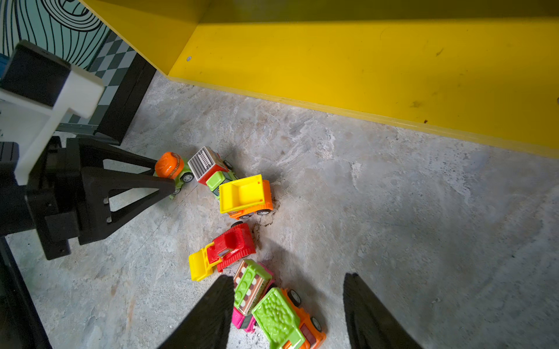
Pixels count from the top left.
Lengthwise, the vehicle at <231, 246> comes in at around 69 mm.
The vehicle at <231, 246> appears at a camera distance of 169 mm.
